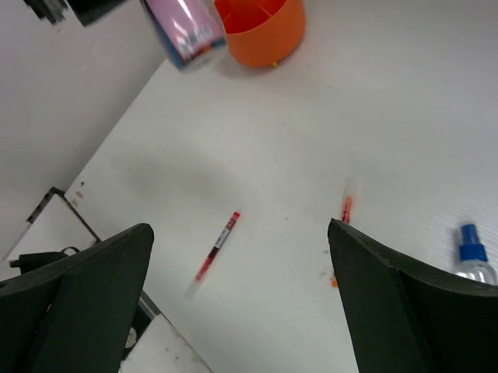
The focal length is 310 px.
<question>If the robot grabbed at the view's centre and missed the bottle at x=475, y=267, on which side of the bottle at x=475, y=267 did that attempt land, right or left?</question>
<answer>Left</answer>
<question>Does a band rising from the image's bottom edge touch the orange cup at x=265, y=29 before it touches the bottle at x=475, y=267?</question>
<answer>No</answer>
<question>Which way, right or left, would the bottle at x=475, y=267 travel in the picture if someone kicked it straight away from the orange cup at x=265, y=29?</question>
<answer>Right</answer>
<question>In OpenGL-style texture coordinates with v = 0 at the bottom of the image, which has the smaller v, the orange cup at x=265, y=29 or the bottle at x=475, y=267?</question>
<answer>The bottle</answer>
